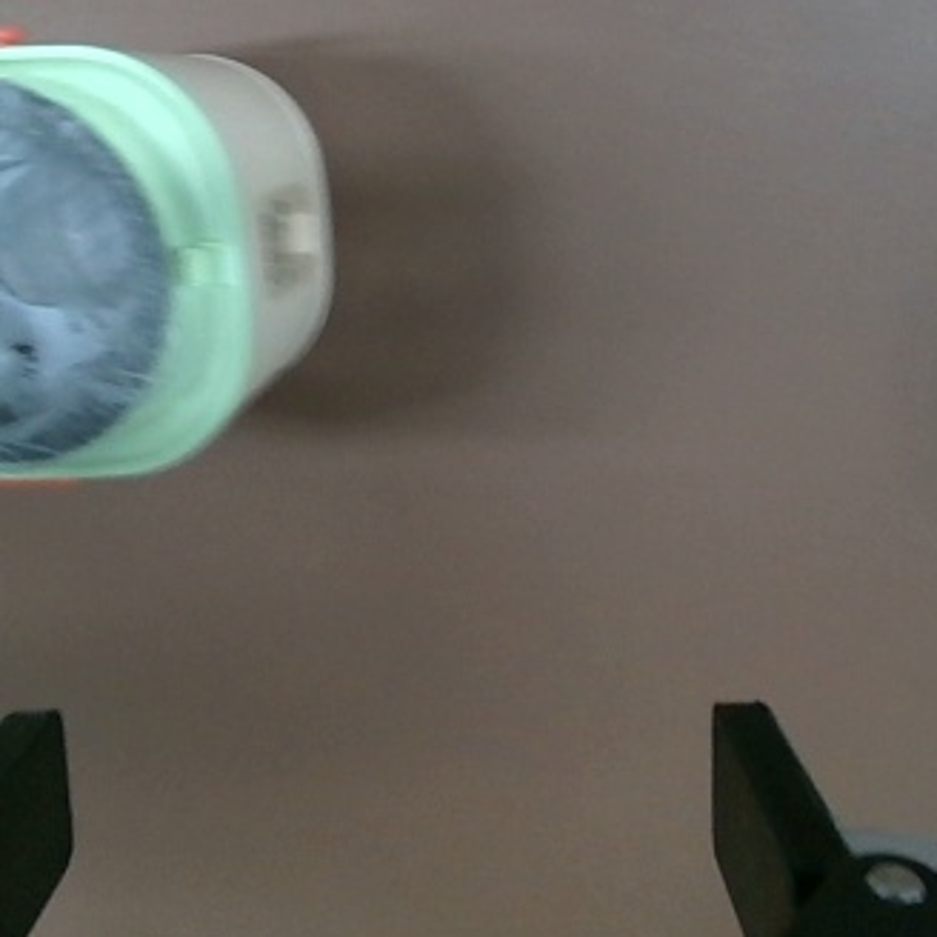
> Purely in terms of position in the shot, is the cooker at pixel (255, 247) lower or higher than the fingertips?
Higher.
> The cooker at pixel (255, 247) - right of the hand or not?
No.
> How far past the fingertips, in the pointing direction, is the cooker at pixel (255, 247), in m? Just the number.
0.266
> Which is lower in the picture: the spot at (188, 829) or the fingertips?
The spot at (188, 829).
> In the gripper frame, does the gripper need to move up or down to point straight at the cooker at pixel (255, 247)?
up
